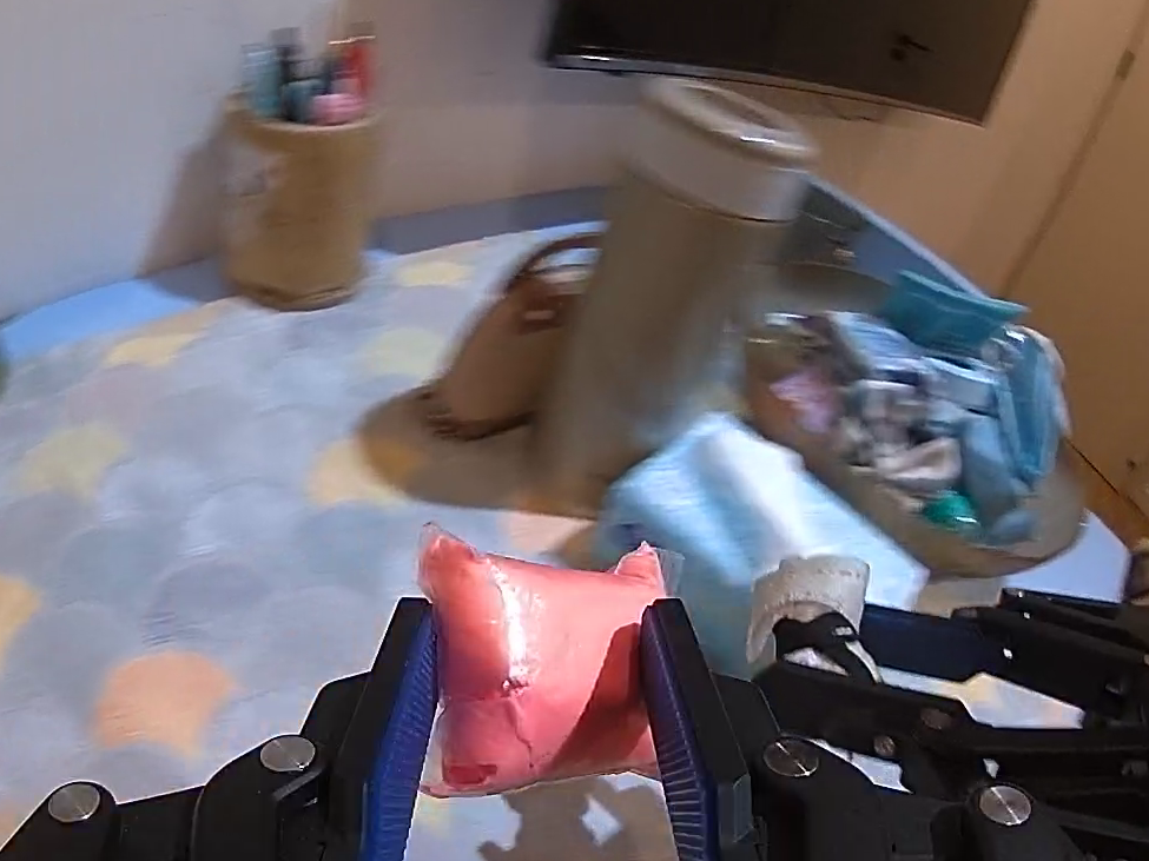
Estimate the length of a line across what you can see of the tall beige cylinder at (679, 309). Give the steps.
True size: about 6.8 cm
Endpoints: (587, 280), (745, 331)
Size in the image = sqrt((745 - 587)^2 + (331 - 280)^2) = 166 px
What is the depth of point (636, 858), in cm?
23.1
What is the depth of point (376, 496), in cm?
32.2
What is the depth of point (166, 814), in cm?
6.9
